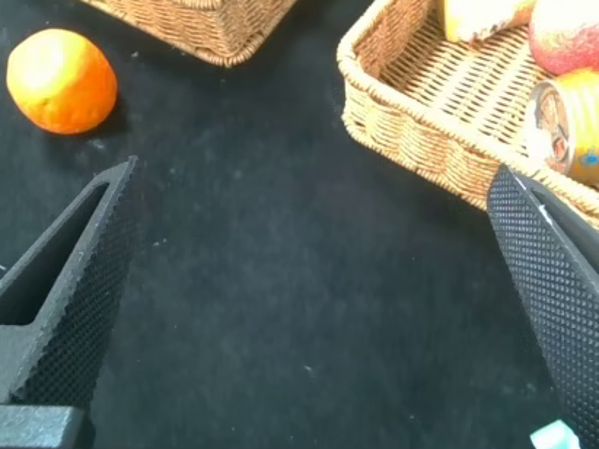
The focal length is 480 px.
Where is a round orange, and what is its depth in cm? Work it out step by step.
Position in the image: (59, 72)
Edge pixels: (27, 116), (96, 47)
Span in the image = √((96 - 27)² + (116 - 47)²) = 98 px
Real span ≈ 7.0 cm
Distance from the camera = focal length × real span / span in the image = 480 × 7.0 / 98 = 34.3 cm
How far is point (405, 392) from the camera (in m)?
0.262
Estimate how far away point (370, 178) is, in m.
0.319
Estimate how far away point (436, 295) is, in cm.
28.1
